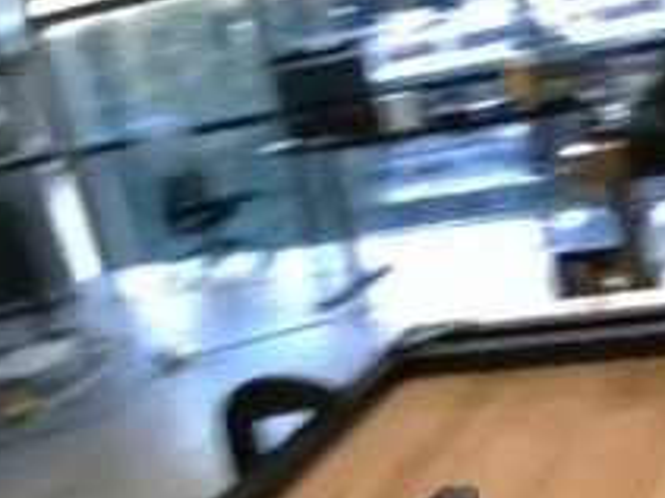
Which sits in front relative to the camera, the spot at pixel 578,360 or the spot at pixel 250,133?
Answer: spot at pixel 578,360
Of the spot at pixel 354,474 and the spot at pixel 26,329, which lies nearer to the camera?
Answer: spot at pixel 354,474
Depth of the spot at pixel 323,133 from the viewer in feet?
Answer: 15.1
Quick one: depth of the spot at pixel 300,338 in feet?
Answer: 13.6
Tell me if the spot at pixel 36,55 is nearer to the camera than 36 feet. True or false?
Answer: True
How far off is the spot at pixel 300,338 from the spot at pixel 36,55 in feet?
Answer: 6.4
